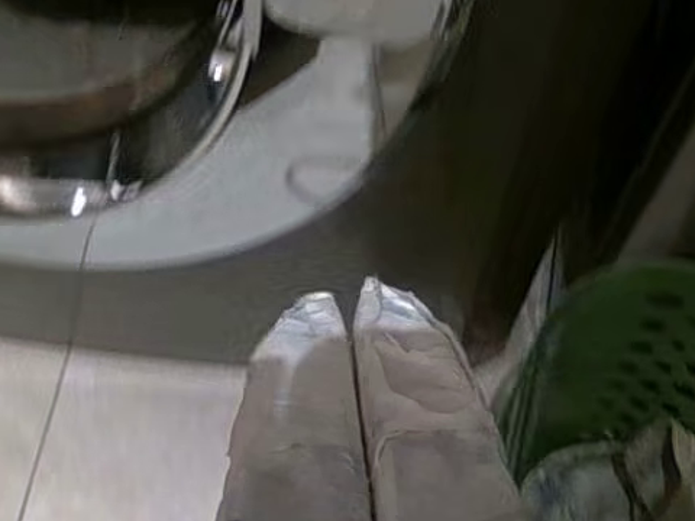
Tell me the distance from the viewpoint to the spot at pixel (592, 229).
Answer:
Its depth is about 22.5 inches.
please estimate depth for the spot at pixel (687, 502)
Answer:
24.2 inches from the camera.
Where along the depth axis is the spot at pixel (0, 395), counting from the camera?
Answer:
Estimated at 32.1 inches.
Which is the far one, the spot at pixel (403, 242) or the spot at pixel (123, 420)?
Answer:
The spot at pixel (123, 420) lies farther out.
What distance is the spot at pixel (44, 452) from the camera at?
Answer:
The spot at pixel (44, 452) sits about 31.2 inches away.
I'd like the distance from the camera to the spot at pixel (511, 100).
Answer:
18.3 inches or so.
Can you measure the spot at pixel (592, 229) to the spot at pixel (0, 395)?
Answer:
roughly 21.1 inches
